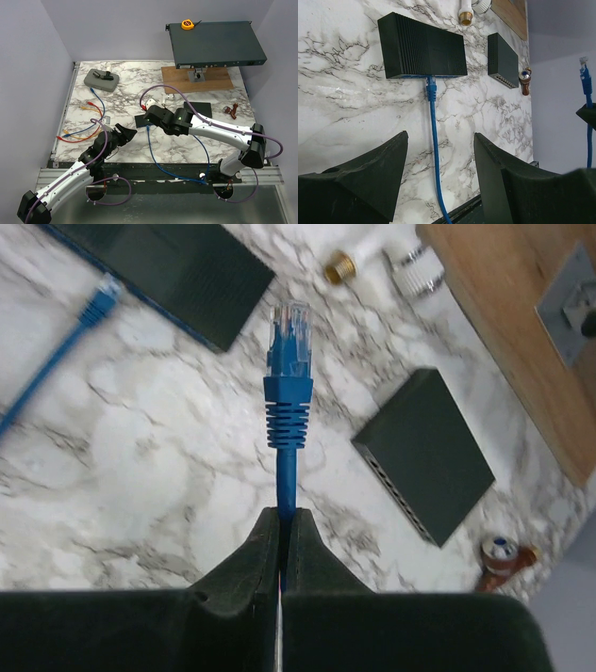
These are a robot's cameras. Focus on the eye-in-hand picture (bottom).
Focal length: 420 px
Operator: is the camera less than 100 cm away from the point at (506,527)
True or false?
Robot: true
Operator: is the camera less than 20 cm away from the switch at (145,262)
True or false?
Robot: false
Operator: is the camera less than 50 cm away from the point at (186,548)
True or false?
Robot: true
